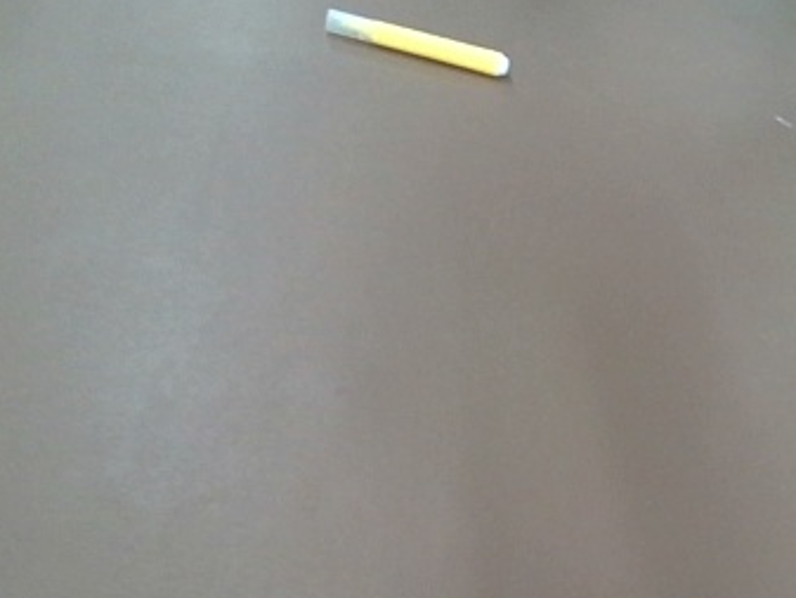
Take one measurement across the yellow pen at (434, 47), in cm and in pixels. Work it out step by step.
True size ≈ 13.9 cm
Endpoints: (327, 19), (508, 67)
Size in the image = √((508 - 327)² + (67 - 19)²) = 187 px
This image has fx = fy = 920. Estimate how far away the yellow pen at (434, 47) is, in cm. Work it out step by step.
Distance = focal length × true size / size in the image = 920 × 13.9 / 187 = 68.4 cm
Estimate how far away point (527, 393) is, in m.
0.451
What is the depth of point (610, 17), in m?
0.761
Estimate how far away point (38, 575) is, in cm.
34.8
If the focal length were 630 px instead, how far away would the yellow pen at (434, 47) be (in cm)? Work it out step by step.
Distance = focal length × true size / size in the image = 630 × 13.9 / 187 = 46.8 cm
